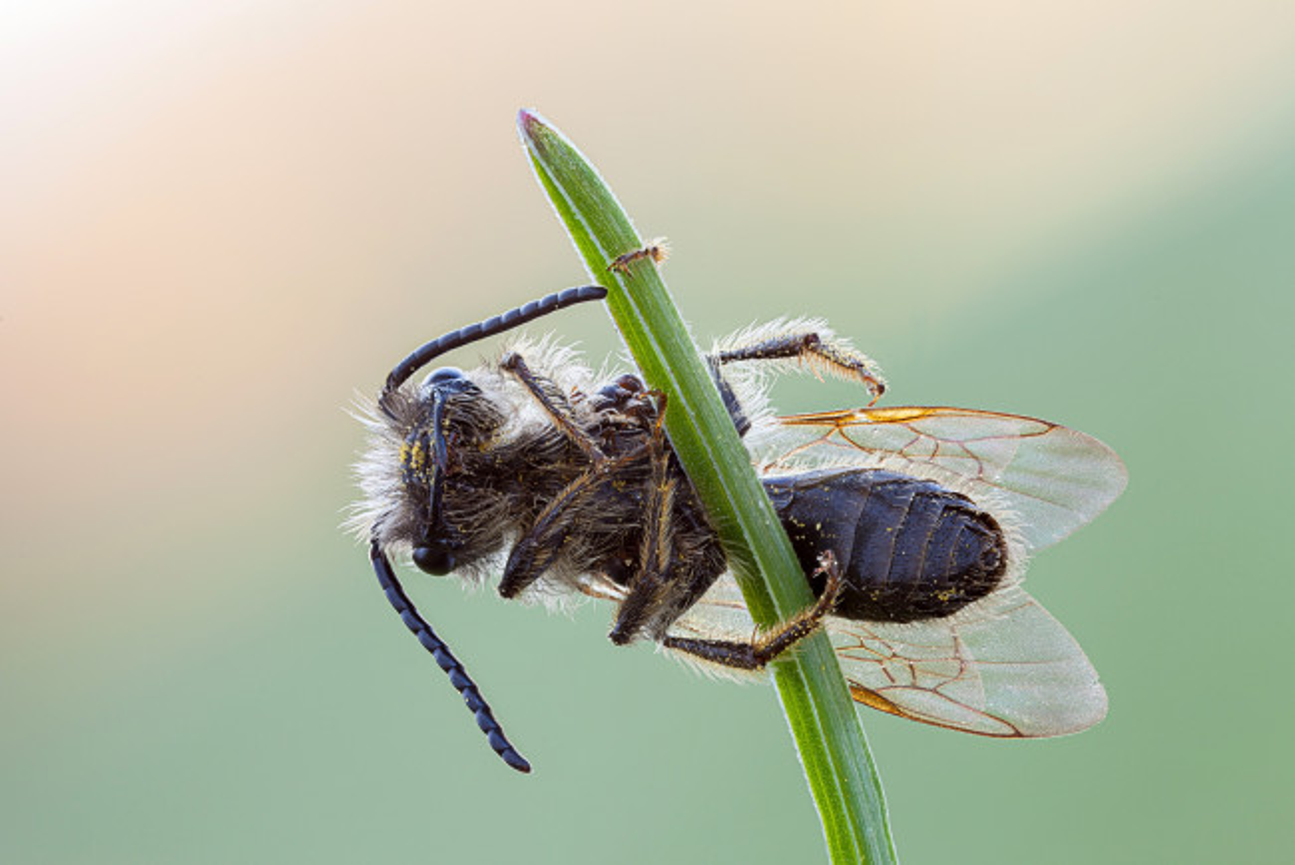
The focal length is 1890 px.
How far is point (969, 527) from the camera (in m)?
0.028
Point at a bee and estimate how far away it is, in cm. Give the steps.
Location: (664, 567)
Edges: (365, 453), (1076, 644)
Size in the image = sqrt((1076 - 365)^2 + (644 - 453)^2) = 736 px
Real size ≈ 1.1 cm
Depth = focal length * real size / size in the image = 1890 * 1.1 / 736 = 2.8 cm
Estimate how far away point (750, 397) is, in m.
0.029
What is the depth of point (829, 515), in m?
0.028
